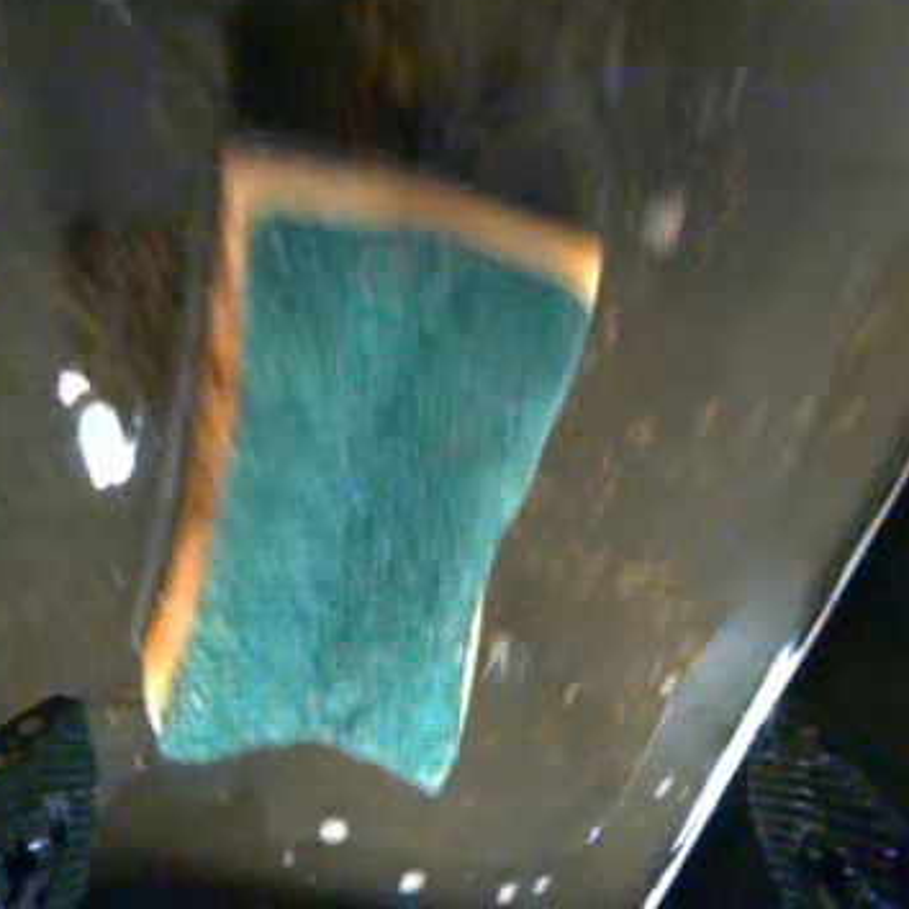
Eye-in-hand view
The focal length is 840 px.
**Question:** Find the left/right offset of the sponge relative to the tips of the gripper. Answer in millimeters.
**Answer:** left by 9 mm

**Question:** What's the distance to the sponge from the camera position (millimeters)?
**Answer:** 120 mm

